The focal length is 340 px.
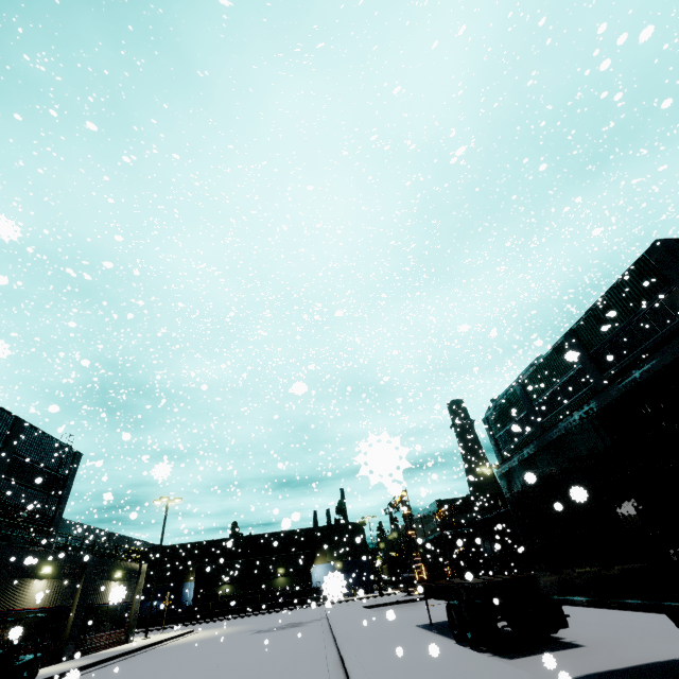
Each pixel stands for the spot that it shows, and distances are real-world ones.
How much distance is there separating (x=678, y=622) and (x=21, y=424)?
3669cm

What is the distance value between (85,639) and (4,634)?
6.96 meters

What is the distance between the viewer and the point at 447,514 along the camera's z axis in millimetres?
49562

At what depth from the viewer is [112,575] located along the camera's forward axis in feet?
78.4

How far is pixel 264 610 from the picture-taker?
46.1 metres

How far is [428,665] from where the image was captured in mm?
6977

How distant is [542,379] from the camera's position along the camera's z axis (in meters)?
28.9

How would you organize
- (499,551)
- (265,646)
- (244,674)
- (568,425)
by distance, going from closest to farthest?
1. (568,425)
2. (244,674)
3. (265,646)
4. (499,551)

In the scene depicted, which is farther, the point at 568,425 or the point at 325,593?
the point at 568,425

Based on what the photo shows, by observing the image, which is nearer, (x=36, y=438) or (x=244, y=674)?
(x=244, y=674)

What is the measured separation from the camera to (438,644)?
29.2 ft

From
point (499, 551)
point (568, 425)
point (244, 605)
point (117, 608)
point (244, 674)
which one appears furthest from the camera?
point (244, 605)

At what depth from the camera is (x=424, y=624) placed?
1672cm

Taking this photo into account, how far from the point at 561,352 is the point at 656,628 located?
20.8 m

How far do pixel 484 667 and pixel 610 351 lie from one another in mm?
22923

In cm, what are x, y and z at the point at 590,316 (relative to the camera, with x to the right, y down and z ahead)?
(1755, -160, 2375)

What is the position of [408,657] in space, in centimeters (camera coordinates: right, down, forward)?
(163, 744, 795)

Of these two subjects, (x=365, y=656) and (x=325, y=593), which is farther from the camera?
(x=365, y=656)

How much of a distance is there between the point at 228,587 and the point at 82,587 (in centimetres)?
3620

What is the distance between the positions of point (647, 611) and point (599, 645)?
5.83 metres

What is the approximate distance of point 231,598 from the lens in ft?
160

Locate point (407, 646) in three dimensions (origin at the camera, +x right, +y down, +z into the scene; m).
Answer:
(1.85, 8.30, 9.18)

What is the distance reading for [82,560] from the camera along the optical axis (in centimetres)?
2088
